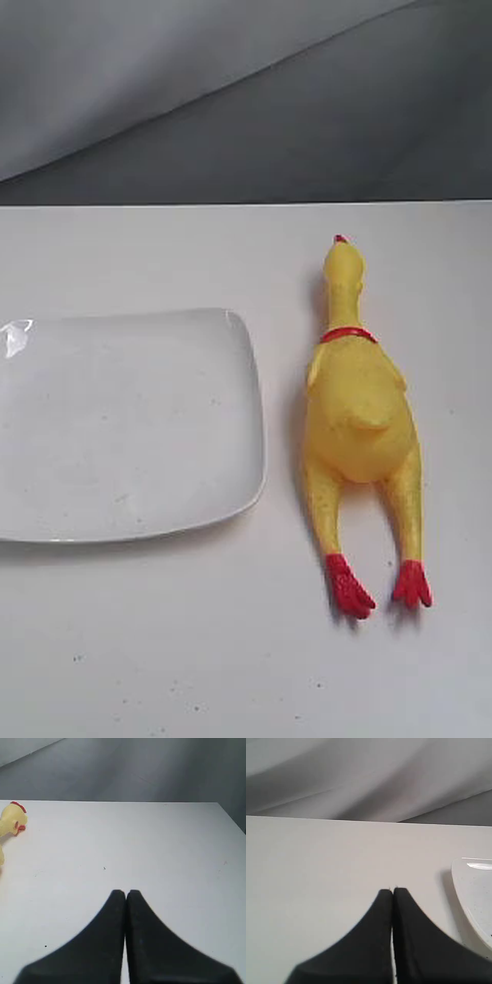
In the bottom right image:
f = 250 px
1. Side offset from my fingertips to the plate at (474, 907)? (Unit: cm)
12.6 centimetres to the right, more or less.
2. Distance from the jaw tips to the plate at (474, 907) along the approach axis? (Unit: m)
Close to 0.233 metres.
